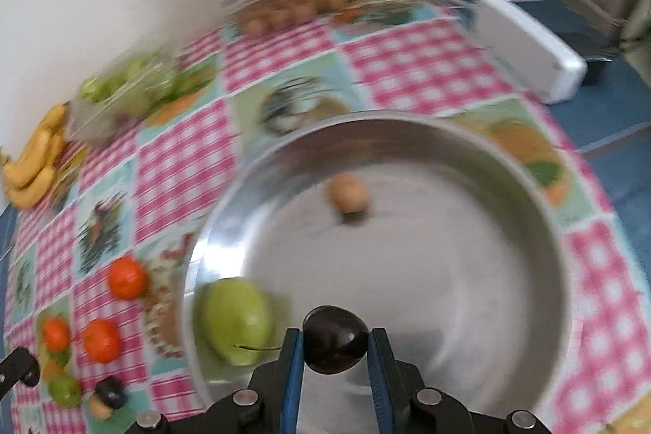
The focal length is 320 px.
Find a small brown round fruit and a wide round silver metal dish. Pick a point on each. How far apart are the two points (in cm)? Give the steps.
Small brown round fruit: at (349, 197), depth ~ 18.9 cm
Wide round silver metal dish: at (455, 262), depth ~ 17.9 cm
Gap in the image plane ~ 7.5 cm
Depth gap = 18.9 - 17.9 = 1.0 cm
Straight-line distance = sqrt(gap in the image plane**2 + depth gap**2) = sqrt(7.5**2 + 1.0**2) = 7.6 cm
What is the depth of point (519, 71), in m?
0.202
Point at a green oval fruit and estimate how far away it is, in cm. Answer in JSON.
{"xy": [237, 315], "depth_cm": 17.1}
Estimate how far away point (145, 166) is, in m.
0.280
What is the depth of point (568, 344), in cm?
12.0
